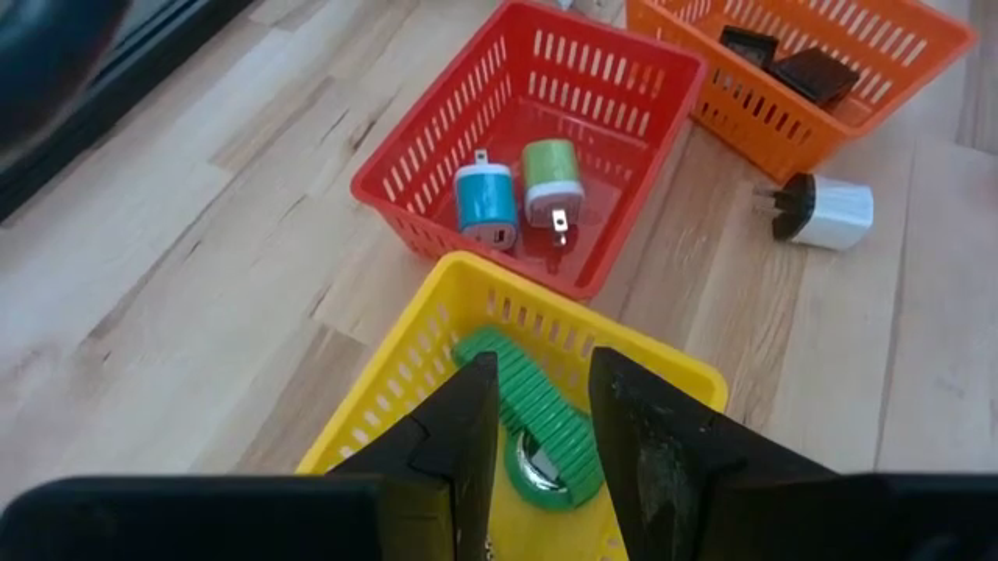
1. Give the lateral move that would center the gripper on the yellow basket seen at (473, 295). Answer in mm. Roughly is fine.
Left: 22 mm
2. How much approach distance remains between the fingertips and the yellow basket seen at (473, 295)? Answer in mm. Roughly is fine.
About 93 mm
